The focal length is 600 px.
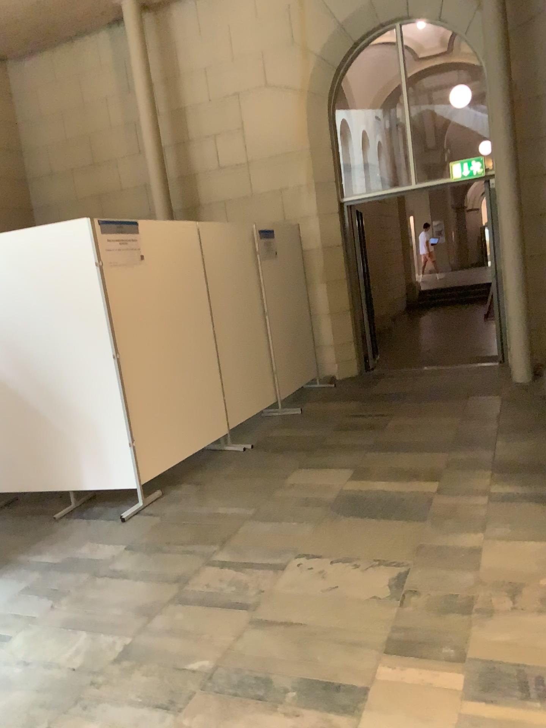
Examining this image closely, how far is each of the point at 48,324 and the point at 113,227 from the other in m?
0.78

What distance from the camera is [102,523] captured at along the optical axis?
388 cm

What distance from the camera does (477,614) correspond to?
2.40m

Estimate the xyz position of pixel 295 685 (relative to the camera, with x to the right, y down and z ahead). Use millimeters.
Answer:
(77, 1142, 2125)

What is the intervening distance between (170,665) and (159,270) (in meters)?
2.84

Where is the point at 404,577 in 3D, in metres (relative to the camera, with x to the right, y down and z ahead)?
(0.59, 0.98, 2.74)

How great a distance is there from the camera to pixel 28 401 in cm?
420

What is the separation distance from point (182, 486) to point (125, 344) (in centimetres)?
112

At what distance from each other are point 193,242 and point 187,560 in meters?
2.56

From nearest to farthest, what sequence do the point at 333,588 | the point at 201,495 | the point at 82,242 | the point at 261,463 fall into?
the point at 333,588 < the point at 82,242 < the point at 201,495 < the point at 261,463

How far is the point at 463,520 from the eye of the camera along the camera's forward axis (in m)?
3.23

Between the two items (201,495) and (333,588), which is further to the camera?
(201,495)

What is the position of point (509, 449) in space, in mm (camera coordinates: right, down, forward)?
(1622, 604, 4156)

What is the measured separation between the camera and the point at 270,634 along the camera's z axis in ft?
8.04

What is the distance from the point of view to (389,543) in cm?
309

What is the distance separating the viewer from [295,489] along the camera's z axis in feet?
13.1

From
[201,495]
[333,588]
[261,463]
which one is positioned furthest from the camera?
[261,463]

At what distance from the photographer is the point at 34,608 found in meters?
2.93

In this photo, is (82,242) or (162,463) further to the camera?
(162,463)

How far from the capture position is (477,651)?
85.7 inches

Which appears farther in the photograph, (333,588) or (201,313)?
(201,313)

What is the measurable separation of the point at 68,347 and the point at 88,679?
7.42 ft

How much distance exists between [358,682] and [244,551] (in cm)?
120
